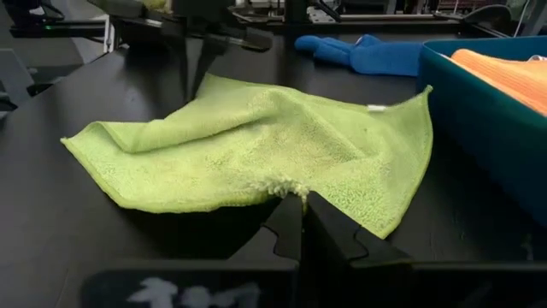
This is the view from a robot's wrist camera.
What is the distance between the camera and pixel (129, 181)?
Answer: Roughly 21.3 cm.
In this picture, how far from the camera is the teal bin located at (479, 111)?
Answer: Roughly 23.4 cm.
i need the depth for pixel (491, 243)
Answer: That's 18.4 cm.
What's the depth to pixel (12, 185)?
Answer: About 23.4 cm.
So how far away from us is pixel (249, 229) in this picture?
Answer: Around 19.5 cm.
How far into the scene is pixel (415, 228), counting from the camera?
Answer: Around 19.5 cm.
What's the distance from my viewpoint to pixel (404, 177)?
Answer: Pixel (404, 177) sits about 21.1 cm away.
